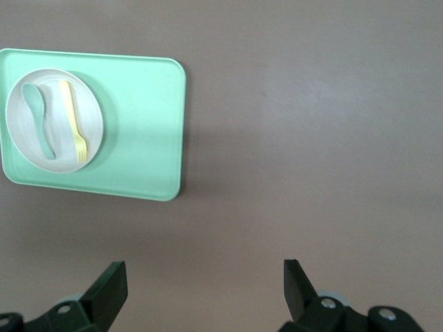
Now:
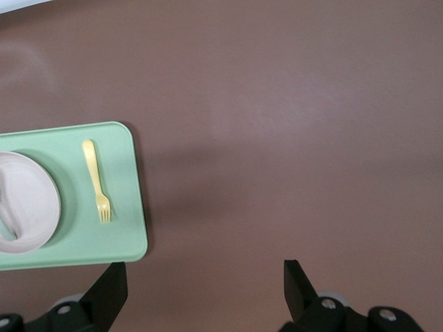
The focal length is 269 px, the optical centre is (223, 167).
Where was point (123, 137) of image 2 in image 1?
[175, 78]
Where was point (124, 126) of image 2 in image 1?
[180, 65]
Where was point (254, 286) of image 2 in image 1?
[273, 249]
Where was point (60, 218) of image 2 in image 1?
[99, 147]
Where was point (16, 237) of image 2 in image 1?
[54, 157]
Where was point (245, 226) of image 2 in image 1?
[278, 189]
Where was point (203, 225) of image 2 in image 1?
[237, 180]
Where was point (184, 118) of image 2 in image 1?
[241, 69]
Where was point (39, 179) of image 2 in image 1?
[85, 104]
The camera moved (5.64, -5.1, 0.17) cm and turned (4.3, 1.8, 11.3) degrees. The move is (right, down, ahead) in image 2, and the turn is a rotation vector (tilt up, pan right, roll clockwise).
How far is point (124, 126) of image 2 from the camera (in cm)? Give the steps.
Match in image 1: (180, 65)
Lens distortion: small
With the camera's turn undone = (180, 65) rotated by (-4.3, -1.8, -11.3) degrees = (156, 98)
Disparity in x = 156 - 124 = 32 px
Pixels from centre = 156 - 223 = -67 px
Depth = (focal length × move right - pixels from centre × move ahead) / disparity = (269 × 5.64 - (-67) × 0.17) / 32 = (1517.16 - (-11.39)) / 32 = 1528.55 / 32 = 47.8 cm
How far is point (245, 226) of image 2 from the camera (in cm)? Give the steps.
Match in image 1: (278, 189)
Lens distortion: small
With the camera's turn undone = (278, 189) rotated by (-4.3, -1.8, -11.3) degrees = (275, 199)
Disparity in x = 275 - 245 = 30 px
Pixels from centre = 275 - 223 = 52 px
Depth = (focal length × move right - pixels from centre × move ahead) / disparity = (269 × 5.64 - 52 × 0.17) / 30 = (1517.16 - 8.84) / 30 = 1508.32 / 30 = 50.3 cm
